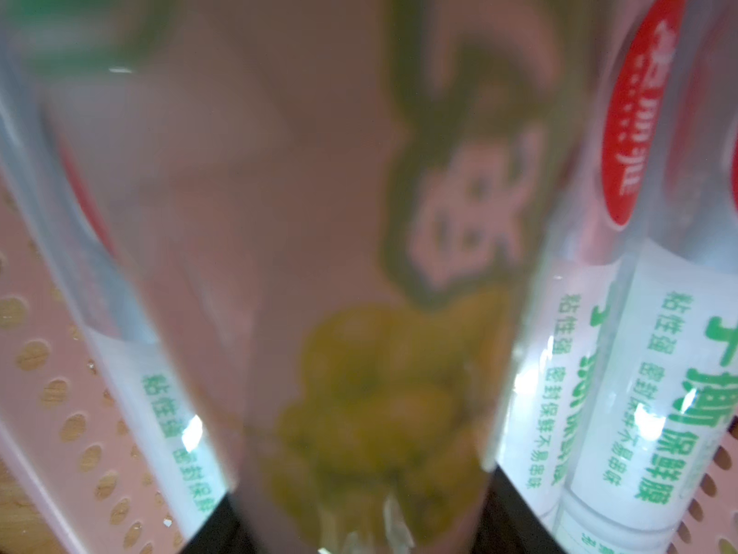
- From where this photo was taken, how far away is the surface at <627, 215> in m? Return JSON.
- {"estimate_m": 0.082}
- Distance of the surface at <610, 311> from the lens in m? Return JSON.
- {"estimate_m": 0.099}
- Would the surface at <662, 309> be more than 0.04 m from the camera in this shot? Return JSON.
- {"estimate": true}
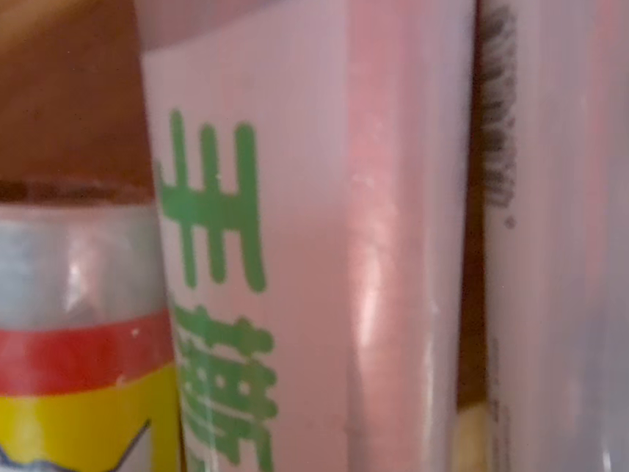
- From where this photo was taken, how far away is the surface at <76, 323> in m? Return JSON.
- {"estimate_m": 0.070}
- Distance of the surface at <526, 20> from the lens in m? Return JSON.
- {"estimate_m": 0.071}
- Would the surface at <605, 314> be more than 0.032 m from the camera in this shot? Return JSON.
- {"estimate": true}
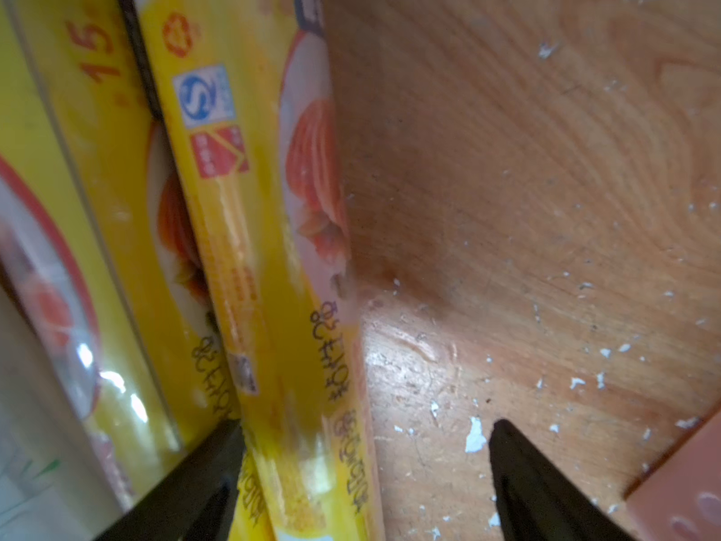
- From where this photo was taken, how far away is the yellow roll at <280, 327> in m? Return JSON.
- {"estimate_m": 0.076}
- Distance of the surface at <689, 329> from the lens in m? Return JSON.
- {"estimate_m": 0.129}
- Would the surface at <358, 144> be more than 0.2 m from the camera in this shot? Return JSON.
- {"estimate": false}
